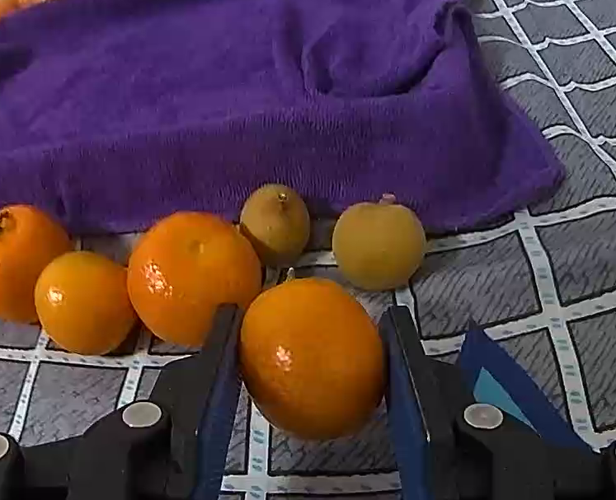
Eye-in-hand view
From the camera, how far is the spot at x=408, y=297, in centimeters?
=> 14.7cm
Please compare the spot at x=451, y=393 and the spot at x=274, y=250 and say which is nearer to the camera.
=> the spot at x=451, y=393
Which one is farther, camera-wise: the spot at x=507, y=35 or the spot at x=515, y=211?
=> the spot at x=507, y=35
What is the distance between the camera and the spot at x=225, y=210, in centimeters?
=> 18.0cm
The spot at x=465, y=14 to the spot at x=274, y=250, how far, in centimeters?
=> 12.6cm
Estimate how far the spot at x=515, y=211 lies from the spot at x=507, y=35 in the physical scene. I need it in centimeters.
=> 12.9cm
